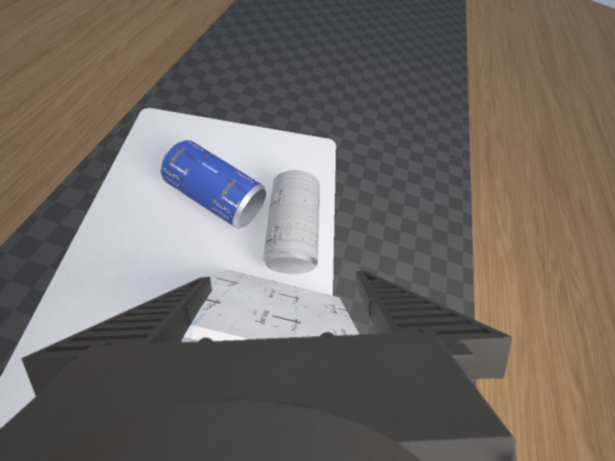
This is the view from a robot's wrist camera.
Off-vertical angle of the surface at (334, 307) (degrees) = 30
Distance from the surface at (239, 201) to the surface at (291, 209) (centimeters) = 6.1
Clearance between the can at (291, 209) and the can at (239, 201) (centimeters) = 0.7
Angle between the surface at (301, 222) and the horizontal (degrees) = 11
